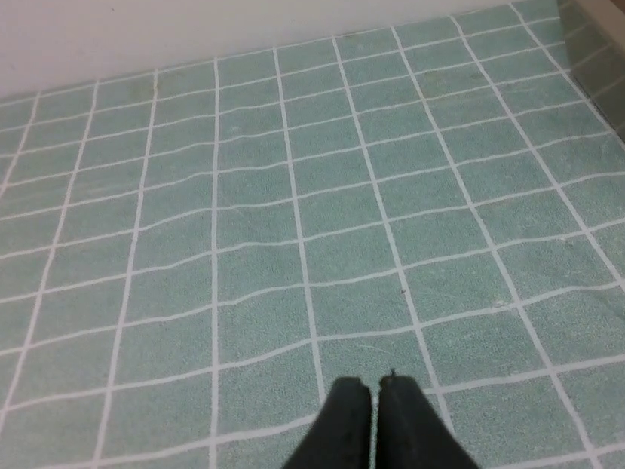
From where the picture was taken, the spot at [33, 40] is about 55.5cm away.
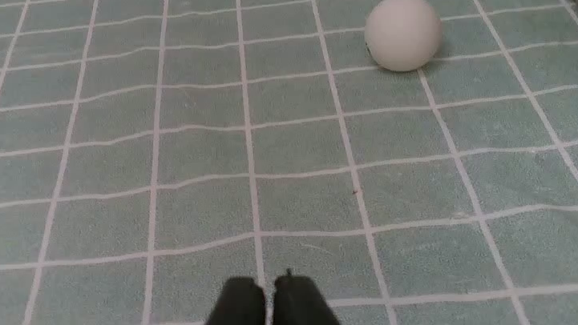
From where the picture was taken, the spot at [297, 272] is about 29.7cm away.
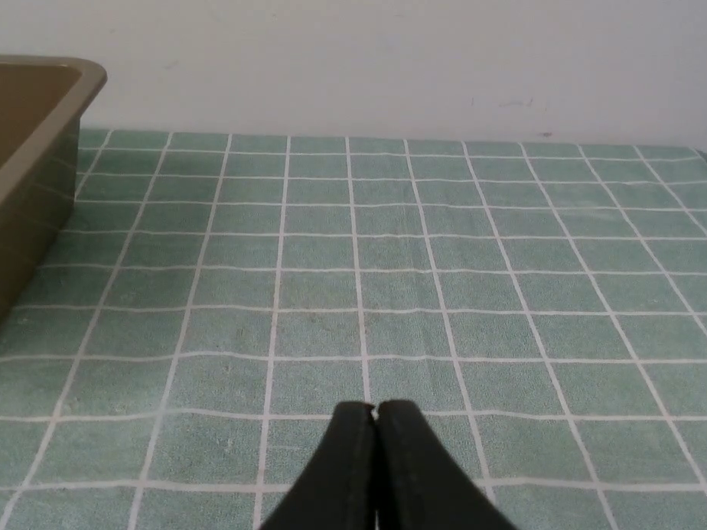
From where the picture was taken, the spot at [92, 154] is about 54.0cm away.
